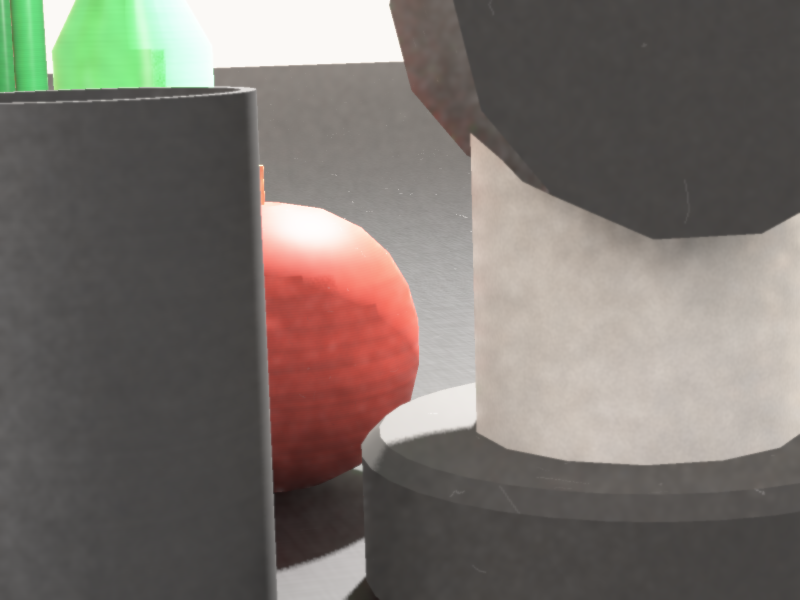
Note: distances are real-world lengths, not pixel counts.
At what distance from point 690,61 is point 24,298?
126 mm

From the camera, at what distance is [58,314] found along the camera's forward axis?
0.302 meters

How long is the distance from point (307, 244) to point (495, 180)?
3.62 inches

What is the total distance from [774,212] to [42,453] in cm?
14.0

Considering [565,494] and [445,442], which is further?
[445,442]

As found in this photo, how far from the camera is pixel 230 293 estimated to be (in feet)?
1.041

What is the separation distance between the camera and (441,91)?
1.115 ft

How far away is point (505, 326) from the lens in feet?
1.103

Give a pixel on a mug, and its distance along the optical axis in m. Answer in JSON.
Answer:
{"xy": [133, 347], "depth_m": 0.305}

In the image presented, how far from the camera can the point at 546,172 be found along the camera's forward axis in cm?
29.9

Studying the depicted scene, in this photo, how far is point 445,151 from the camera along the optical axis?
61.84 inches

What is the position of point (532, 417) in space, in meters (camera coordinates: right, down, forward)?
(0.026, 0.023, 0.334)

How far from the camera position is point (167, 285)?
30.6cm

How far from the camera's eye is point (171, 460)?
1.021 feet

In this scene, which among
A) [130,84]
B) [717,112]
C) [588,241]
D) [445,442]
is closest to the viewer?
[717,112]

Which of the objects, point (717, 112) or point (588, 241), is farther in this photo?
point (588, 241)

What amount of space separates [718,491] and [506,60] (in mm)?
87

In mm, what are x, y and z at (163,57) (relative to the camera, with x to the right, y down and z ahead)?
(-87, -89, 616)
